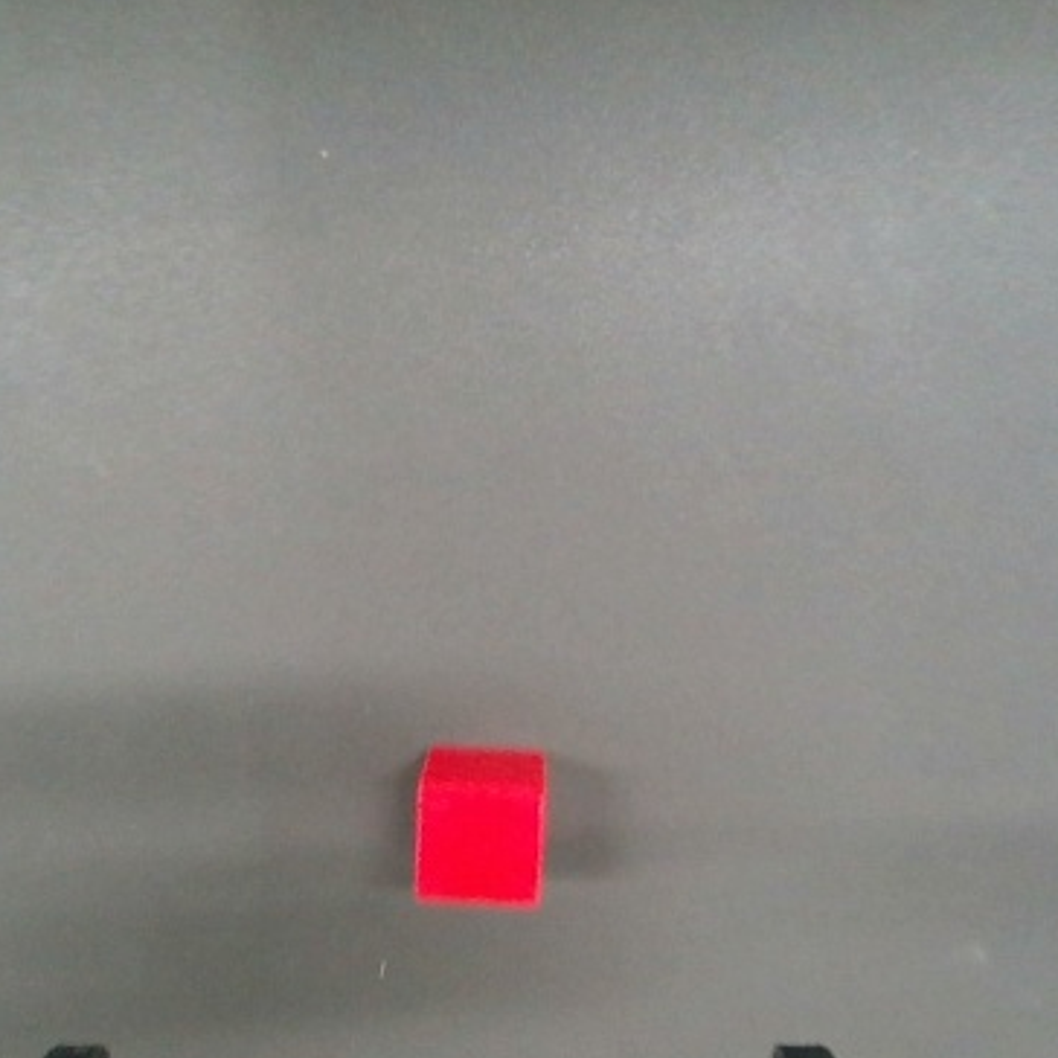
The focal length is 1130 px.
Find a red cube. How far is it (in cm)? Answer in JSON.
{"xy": [481, 794], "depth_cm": 30.5}
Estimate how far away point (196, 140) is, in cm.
30.5
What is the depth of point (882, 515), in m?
0.324
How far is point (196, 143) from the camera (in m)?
0.305
